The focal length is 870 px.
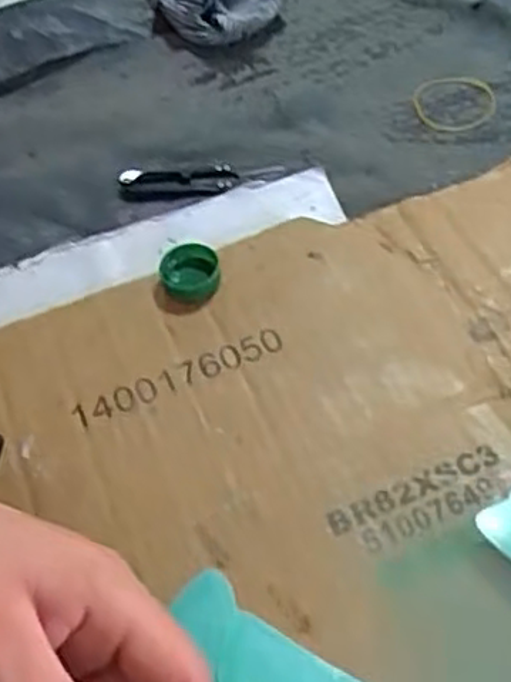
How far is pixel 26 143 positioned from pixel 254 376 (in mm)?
241

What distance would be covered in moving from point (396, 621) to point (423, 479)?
0.064 metres

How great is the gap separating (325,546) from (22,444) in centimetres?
14.8

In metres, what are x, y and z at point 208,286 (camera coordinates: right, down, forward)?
(-0.025, -0.029, 0.458)

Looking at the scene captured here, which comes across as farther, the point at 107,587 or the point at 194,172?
the point at 194,172

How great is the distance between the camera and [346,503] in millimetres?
389

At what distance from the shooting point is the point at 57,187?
0.532 meters

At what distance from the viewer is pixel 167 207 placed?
1.698ft

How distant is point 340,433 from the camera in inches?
16.09

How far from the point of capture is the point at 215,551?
38.2cm

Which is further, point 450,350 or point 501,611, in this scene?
point 450,350

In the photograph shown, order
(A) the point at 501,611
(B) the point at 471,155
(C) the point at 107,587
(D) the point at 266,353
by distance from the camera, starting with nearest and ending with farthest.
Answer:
(C) the point at 107,587 < (A) the point at 501,611 < (D) the point at 266,353 < (B) the point at 471,155

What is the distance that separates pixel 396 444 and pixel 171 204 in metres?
0.208

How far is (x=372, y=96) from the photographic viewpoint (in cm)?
56.9

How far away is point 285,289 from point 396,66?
0.221m

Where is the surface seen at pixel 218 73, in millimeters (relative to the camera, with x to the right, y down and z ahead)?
(-26, -186, 594)

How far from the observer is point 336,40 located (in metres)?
0.603

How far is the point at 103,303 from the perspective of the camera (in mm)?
462

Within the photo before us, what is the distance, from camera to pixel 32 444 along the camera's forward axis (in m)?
0.414

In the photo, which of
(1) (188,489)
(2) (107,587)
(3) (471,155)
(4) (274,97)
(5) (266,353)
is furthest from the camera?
(4) (274,97)

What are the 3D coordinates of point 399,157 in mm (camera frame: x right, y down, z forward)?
(88, -112, 525)

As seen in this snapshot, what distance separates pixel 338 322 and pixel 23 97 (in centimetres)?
28.5

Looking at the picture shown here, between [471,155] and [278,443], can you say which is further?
[471,155]
